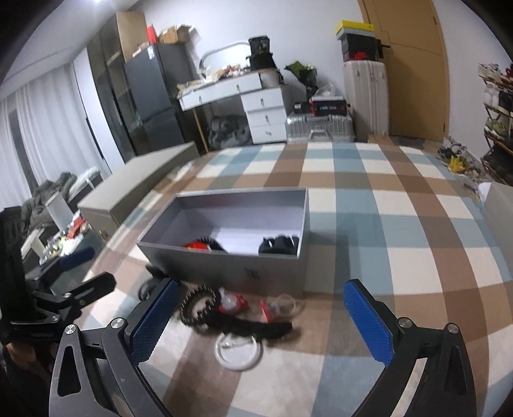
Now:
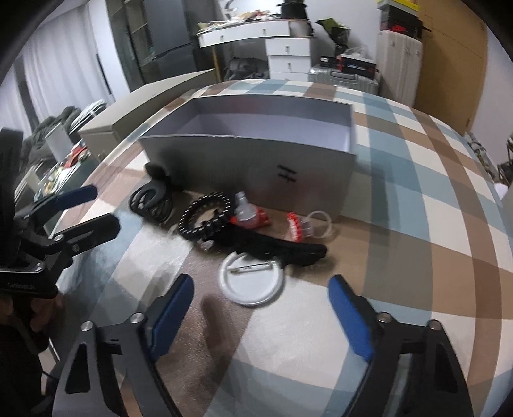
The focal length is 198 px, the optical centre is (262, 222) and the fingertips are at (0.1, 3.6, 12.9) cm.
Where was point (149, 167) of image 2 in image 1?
[149, 268]
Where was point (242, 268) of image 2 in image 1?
[230, 344]
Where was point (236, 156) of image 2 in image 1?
[213, 263]
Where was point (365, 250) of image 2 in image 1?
[328, 317]
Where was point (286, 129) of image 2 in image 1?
[257, 217]
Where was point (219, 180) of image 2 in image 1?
[205, 276]
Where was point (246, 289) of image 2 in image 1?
[235, 358]
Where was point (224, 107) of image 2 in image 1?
[202, 203]
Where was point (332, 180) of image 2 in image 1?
[290, 272]
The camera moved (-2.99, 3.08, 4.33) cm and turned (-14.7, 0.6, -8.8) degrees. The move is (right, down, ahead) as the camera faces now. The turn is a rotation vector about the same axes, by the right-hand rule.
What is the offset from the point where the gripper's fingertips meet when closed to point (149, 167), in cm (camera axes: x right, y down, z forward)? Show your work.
Match in image 1: (149, 268)
Lens distortion: too large to triangulate
Estimated depth ≈ 15.2 cm
Right of the camera ≈ -10.1 cm
Down from the camera ≈ -5.0 cm
From the fingertips = (right, down, depth) - fingertips = (-10.1, -5.0, 15.2) - (0.1, 3.6, 12.9) = (-10.2, -8.6, 2.3) cm
Would closing now pinch that exact spot? no
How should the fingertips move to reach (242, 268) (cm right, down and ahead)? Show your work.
Match in image 1: (230, 344)
Lens distortion: too large to triangulate
Estimated depth ≈ 13.1 cm
Right of the camera = (x - centre x) · depth / focal length = (242 - 262) · 13.1 / 198 = -1.3 cm
Down from the camera = (y - centre y) · depth / focal length = (268 - 222) · 13.1 / 198 = 3.0 cm
From the fingertips = (right, down, depth) - fingertips = (-1.3, 3.0, 13.1) - (0.1, 3.6, 12.9) = (-1.4, -0.6, 0.2) cm
Would closing now pinch that exact spot? yes
